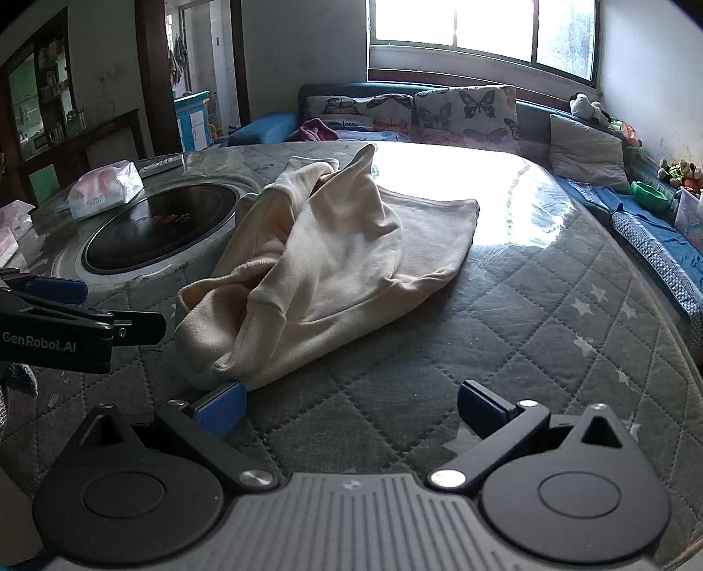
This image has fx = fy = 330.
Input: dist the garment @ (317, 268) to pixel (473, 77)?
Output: approx 2.731 m
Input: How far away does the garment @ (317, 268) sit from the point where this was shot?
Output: The garment @ (317, 268) sits about 0.224 m away.
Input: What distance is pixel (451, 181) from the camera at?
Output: I'd estimate 0.440 m.
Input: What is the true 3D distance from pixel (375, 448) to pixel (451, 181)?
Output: Straight line: 0.399 m.
